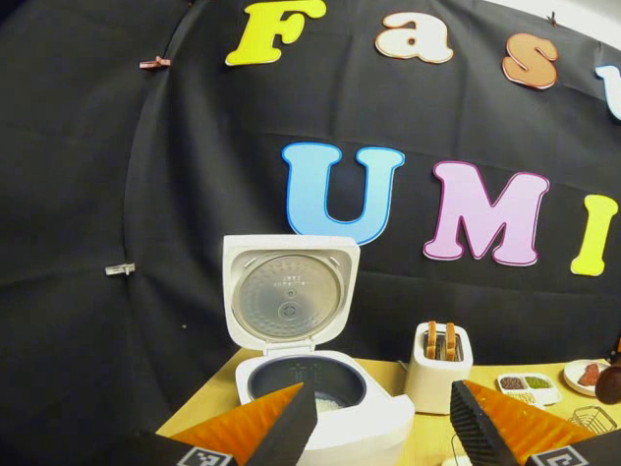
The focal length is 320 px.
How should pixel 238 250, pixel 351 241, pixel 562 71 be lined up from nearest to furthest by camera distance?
1. pixel 238 250
2. pixel 351 241
3. pixel 562 71

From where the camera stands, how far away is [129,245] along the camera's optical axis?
897mm

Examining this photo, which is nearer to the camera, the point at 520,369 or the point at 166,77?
the point at 520,369

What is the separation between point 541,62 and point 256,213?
1037mm

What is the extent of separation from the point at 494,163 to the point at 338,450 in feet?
2.76

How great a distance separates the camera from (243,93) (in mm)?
857

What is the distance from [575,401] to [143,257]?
4.326 ft

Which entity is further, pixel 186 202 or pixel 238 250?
pixel 186 202

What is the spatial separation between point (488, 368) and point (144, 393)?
114.6 cm

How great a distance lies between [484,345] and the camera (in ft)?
2.62

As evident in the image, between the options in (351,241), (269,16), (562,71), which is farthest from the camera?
(269,16)

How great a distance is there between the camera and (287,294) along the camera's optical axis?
557mm

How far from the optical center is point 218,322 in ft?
3.08

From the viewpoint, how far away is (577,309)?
2.335 ft

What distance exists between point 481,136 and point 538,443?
87.8 centimetres

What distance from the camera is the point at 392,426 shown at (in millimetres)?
335

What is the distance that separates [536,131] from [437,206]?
406 mm

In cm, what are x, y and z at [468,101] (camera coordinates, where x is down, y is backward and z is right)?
(-43.1, -73.7, 42.2)

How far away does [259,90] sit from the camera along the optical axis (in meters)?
0.85

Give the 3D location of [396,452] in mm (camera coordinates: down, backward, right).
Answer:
(377, -354, 107)

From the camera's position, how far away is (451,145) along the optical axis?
2.515 feet

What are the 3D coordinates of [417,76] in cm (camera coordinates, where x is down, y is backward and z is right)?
(-51.5, -76.1, 27.8)
